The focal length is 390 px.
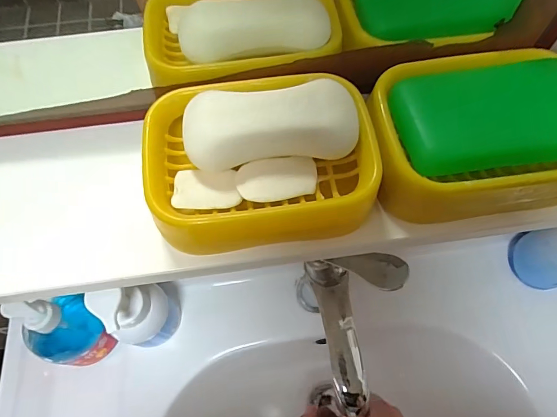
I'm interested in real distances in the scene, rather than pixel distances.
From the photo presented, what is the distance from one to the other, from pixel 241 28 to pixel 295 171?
93 millimetres

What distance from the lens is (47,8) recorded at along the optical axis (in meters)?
2.124

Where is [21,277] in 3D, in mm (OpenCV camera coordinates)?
(-183, 49, 278)

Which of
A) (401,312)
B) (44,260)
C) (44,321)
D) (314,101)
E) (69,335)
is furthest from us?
(401,312)

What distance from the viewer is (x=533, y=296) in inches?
21.25

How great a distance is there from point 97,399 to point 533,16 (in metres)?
0.565

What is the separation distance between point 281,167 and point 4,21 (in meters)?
2.718

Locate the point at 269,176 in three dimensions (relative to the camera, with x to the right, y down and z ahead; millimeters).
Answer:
(-5, -17, 205)

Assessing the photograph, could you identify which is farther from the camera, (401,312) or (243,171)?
(401,312)

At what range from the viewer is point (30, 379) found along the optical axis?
1.554 feet

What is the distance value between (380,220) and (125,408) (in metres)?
0.435

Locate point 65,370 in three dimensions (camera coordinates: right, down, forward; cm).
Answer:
(-26.6, 20.2, 48.7)

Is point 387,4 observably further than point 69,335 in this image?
No

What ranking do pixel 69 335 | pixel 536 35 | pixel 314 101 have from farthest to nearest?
pixel 69 335 → pixel 536 35 → pixel 314 101

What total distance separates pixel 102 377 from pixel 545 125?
0.528m

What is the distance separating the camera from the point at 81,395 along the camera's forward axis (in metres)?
0.482

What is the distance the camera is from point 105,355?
47.7cm

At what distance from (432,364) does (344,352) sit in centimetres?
26.6

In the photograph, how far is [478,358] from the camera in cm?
52.5

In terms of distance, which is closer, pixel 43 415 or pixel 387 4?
pixel 387 4

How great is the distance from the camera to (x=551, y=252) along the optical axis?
459 millimetres

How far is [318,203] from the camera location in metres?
0.204

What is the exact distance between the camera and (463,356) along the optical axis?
0.544 metres
